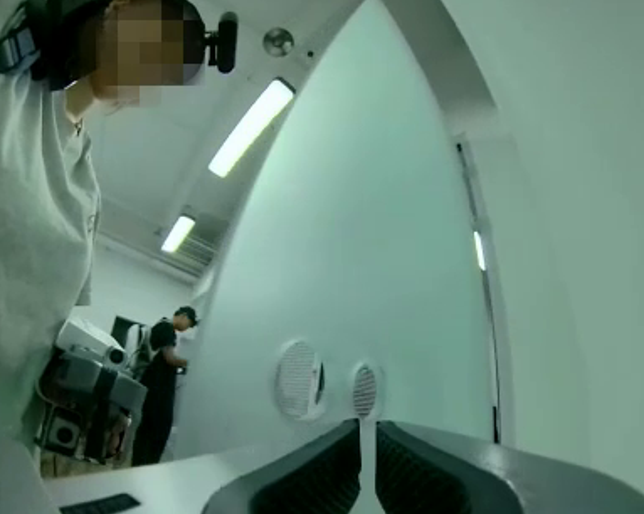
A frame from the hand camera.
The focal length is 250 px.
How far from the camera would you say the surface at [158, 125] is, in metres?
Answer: 2.774 metres.
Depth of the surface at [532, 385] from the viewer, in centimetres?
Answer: 48.4 centimetres.
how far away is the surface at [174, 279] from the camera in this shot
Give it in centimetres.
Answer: 463.8 centimetres.
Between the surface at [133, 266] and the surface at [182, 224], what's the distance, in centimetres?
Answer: 214.1 centimetres.
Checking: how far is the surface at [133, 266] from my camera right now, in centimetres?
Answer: 428.2 centimetres.
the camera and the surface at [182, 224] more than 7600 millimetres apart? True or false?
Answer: False.
